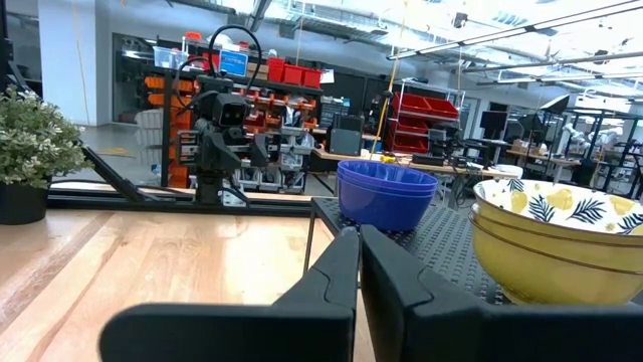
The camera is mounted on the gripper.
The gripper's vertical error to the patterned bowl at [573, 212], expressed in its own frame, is 6cm down.
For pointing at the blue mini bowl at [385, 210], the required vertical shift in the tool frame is down.
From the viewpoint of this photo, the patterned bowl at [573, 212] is 27cm away.
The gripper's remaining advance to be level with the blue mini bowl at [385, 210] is 22cm.
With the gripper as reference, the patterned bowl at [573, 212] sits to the right.
